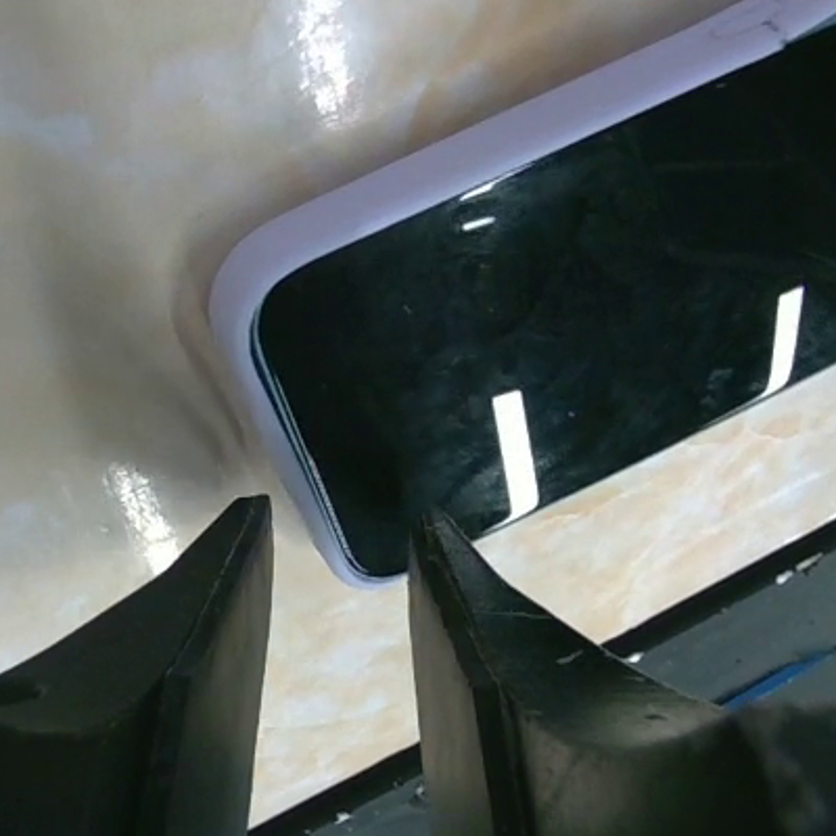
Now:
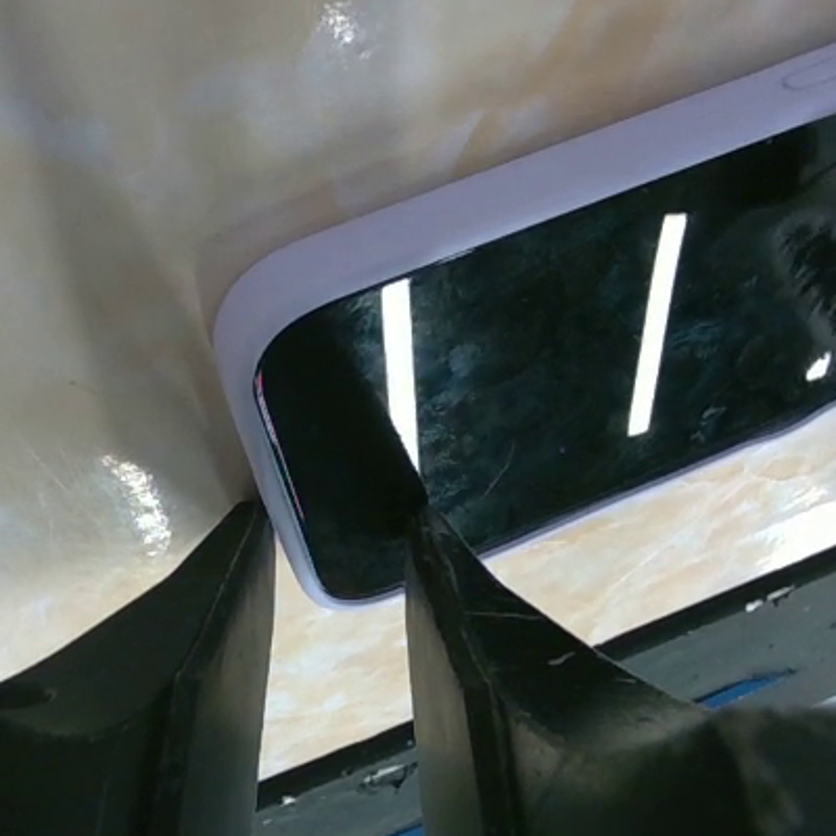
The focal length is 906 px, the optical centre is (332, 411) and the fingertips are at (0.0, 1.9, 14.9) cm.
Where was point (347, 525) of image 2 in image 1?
[367, 495]
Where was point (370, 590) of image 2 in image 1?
[395, 569]
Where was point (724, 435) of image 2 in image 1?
[734, 399]
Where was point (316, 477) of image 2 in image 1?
[329, 440]
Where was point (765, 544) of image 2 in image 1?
[783, 509]
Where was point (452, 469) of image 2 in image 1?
[462, 434]
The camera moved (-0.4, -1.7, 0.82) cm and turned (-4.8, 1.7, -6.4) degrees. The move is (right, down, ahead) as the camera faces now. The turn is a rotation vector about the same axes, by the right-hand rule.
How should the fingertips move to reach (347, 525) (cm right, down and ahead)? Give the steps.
Match in image 1: (367, 495)
Lens distortion: small
With the camera's turn undone = (367, 495) rotated by (4.8, -1.7, 6.4) degrees = (335, 421)
Shift in y = 421 - 525 = -104 px
Pixels from centre = 421 - 411 = 10 px
Depth = (focal length × move down - pixels from centre × move ahead) / shift = (906 × (-1.7) - 10 × 0.82) / (-104) = (-1540.2 - 8.2) / (-104) = -1548.4 / (-104) = 14.9 cm
Right of the camera = (x - centre x) × depth / focal length = (347 - 332) × 14.9 / 906 = 0.2 cm
Down from the camera = (y - centre y) × depth / focal length = (525 - 411) × 14.9 / 906 = 1.9 cm
Offset = (right, down, depth) - fingertips = (0.2, 1.9, 14.9) - (0.0, 1.9, 14.9) = (0.2, 0.0, 0.0) cm
Would closing now pinch that exact spot? yes
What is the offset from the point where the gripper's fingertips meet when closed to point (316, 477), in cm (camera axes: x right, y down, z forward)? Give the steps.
Match in image 1: (329, 440)
Lens distortion: small
With the camera's turn undone = (329, 440) rotated by (4.8, -1.7, 6.4) degrees = (303, 362)
Shift in y = 362 - 477 = -115 px
Pixels from centre = 362 - 411 = -49 px
Depth = (focal length × move down - pixels from centre × move ahead) / shift = (906 × (-1.7) - (-49) × 0.82) / (-115) = (-1540.2 - (-40.18)) / (-115) = -1500.02 / (-115) = 13.0 cm
Right of the camera = (x - centre x) × depth / focal length = (316 - 332) × 13.0 / 906 = -0.2 cm
Down from the camera = (y - centre y) × depth / focal length = (477 - 411) × 13.0 / 906 = 0.9 cm
Offset = (right, down, depth) - fingertips = (-0.2, 0.9, 13.0) - (0.0, 1.9, 14.9) = (-0.2, -1.0, -1.9) cm
Would closing now pinch that exact spot? no
